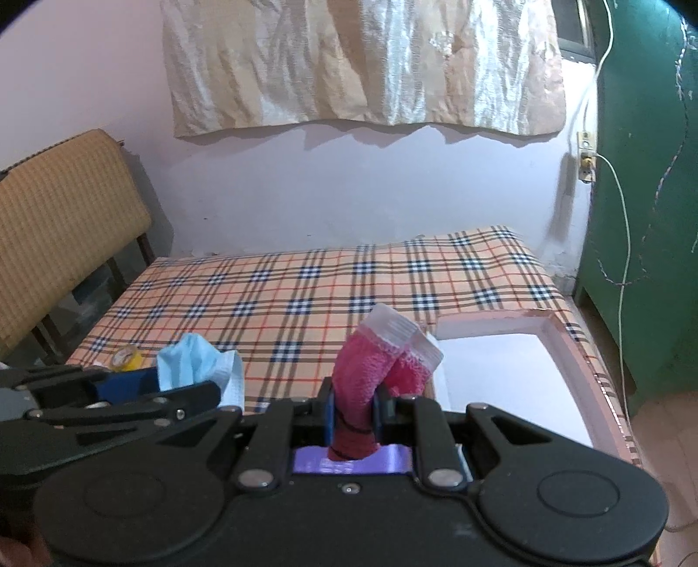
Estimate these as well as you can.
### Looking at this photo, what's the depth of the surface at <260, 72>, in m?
0.803

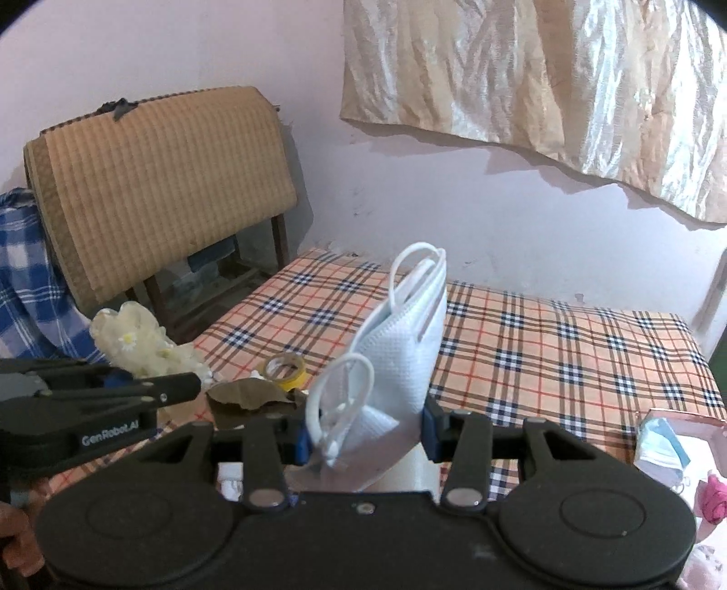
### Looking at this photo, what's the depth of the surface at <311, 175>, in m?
1.178

